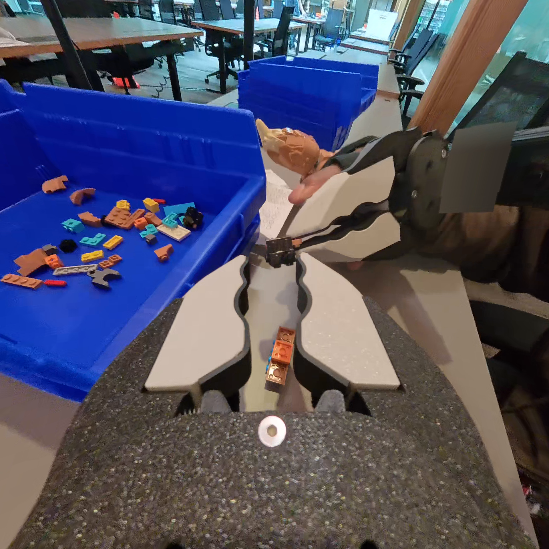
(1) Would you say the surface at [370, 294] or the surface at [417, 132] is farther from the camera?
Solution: The surface at [370, 294].
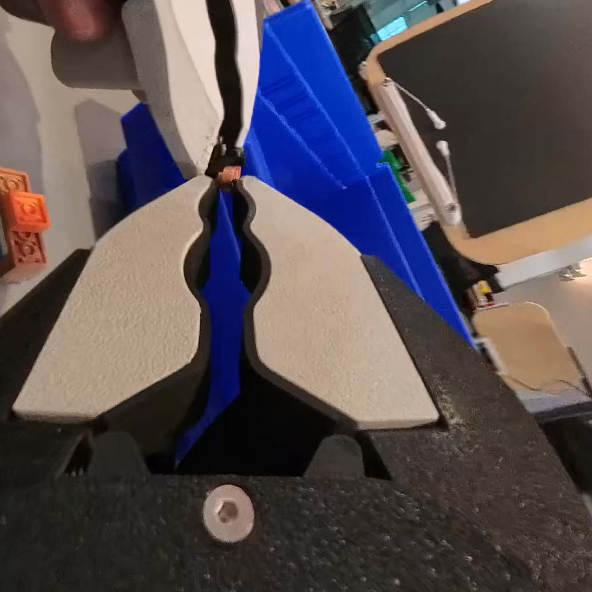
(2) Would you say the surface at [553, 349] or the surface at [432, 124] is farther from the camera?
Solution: The surface at [553, 349].
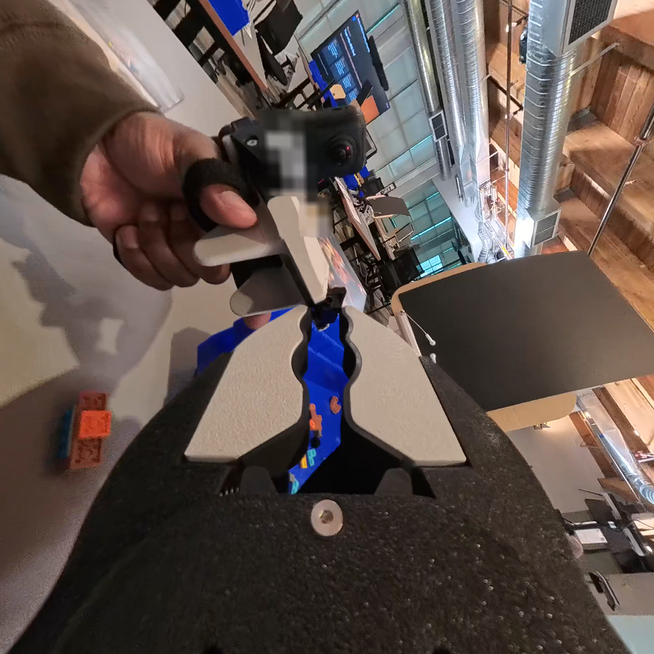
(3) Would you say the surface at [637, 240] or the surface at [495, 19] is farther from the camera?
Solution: The surface at [495, 19].
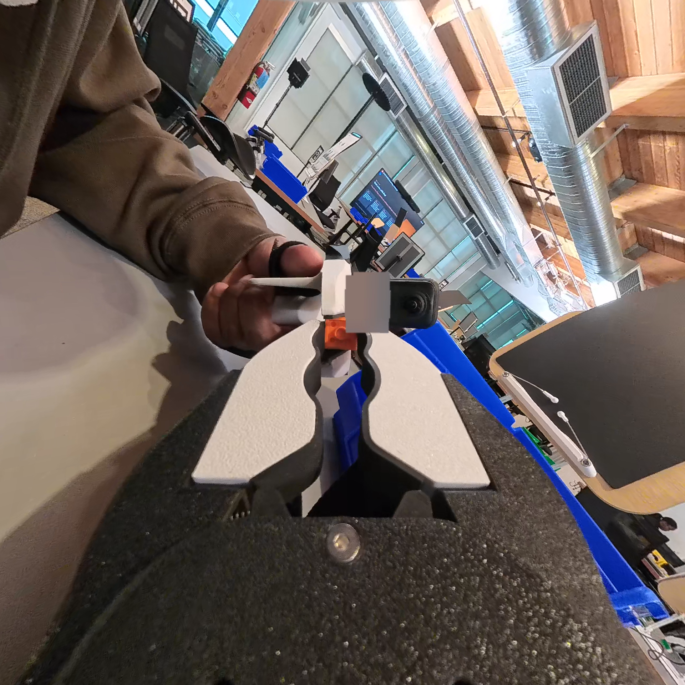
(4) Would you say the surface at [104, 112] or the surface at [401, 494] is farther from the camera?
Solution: The surface at [104, 112].
